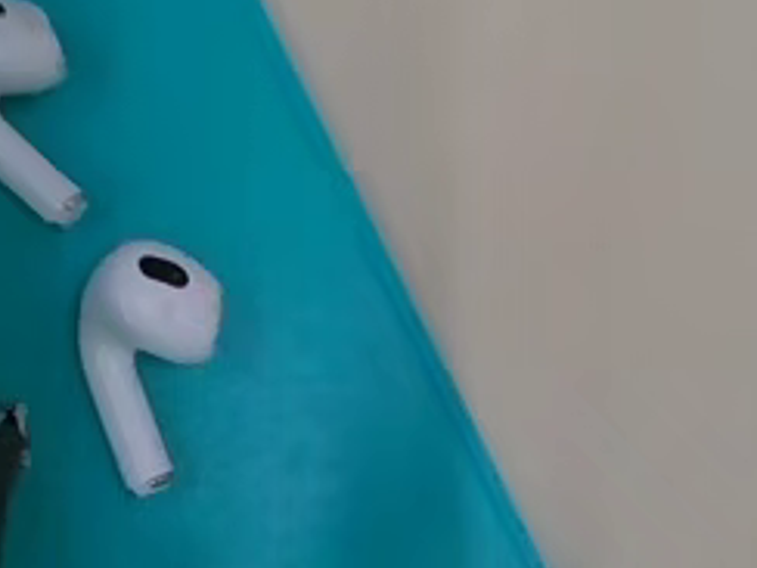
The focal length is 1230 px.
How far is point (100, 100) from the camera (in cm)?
21.5
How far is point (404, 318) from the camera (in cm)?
22.3
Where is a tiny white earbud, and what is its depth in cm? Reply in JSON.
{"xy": [150, 302], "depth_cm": 20.0}
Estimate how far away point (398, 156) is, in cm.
22.8
